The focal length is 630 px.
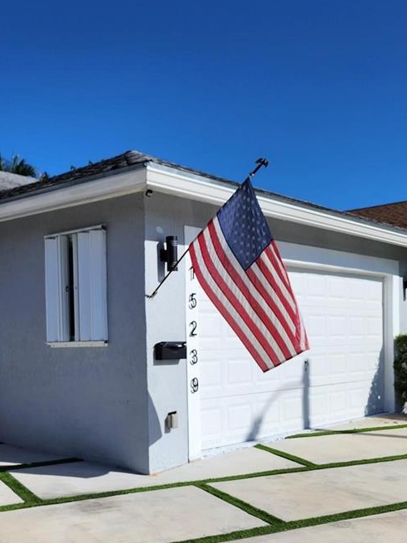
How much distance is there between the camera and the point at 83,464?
636cm

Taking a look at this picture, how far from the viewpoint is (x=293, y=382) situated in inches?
329

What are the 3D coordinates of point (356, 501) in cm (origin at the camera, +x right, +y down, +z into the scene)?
(126, 189, 505)

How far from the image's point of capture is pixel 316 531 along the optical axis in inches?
167

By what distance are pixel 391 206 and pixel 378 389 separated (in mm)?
11640

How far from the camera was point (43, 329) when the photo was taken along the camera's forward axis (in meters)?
7.02

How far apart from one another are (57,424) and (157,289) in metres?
2.12

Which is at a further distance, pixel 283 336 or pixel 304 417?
pixel 304 417

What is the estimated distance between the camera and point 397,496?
5.21 meters

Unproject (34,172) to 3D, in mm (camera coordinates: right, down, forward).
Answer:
(-10378, -6029, 38724)

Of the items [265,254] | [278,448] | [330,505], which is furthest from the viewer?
[278,448]

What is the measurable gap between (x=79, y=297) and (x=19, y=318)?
1213 mm

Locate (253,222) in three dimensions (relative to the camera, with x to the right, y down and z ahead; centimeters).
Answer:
(44, -42, 576)

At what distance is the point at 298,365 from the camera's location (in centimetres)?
847

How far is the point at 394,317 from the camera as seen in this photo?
34.3 feet

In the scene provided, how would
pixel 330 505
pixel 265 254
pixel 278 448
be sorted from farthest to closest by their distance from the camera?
pixel 278 448
pixel 265 254
pixel 330 505

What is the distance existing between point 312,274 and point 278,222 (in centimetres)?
112

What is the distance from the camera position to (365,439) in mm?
7886

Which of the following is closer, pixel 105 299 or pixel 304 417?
pixel 105 299

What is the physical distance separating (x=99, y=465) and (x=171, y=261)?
2.26 metres

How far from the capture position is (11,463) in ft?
20.7

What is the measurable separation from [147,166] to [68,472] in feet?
9.98
